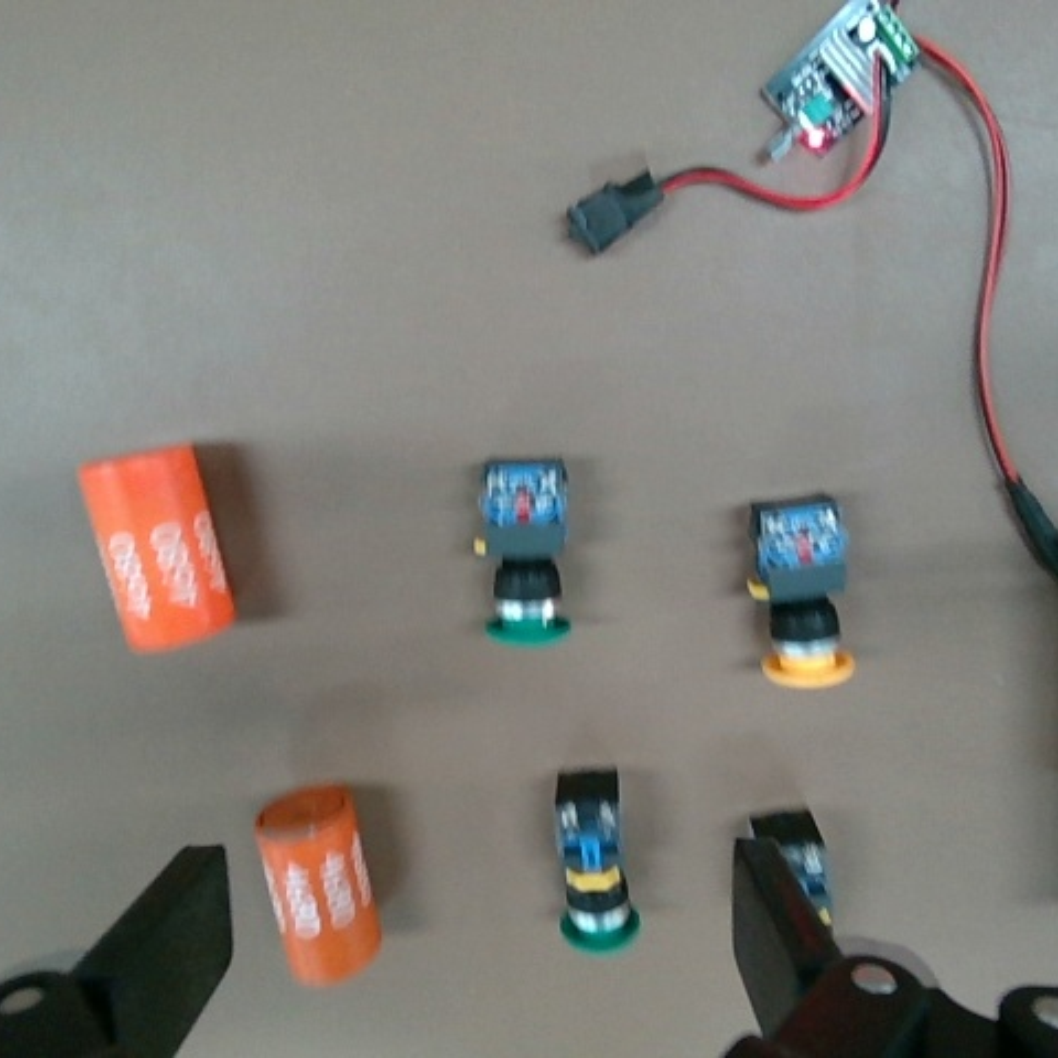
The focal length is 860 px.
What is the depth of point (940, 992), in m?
0.106
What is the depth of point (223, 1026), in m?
0.459
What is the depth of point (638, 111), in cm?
33.9
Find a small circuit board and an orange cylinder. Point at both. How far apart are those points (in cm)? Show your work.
Small circuit board: pixel (840, 76), depth ≈ 32.4 cm
Orange cylinder: pixel (318, 884), depth ≈ 38.6 cm
Difference in the image plane ≈ 39.8 cm
Depth difference = 38.6 - 32.4 = 6.2 cm
Straight-line distance = √(difference in the image plane² + depth difference²) = √(39.8² + 6.2²) = 40.3 cm
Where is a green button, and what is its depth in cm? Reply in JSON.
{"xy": [594, 862], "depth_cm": 38.3}
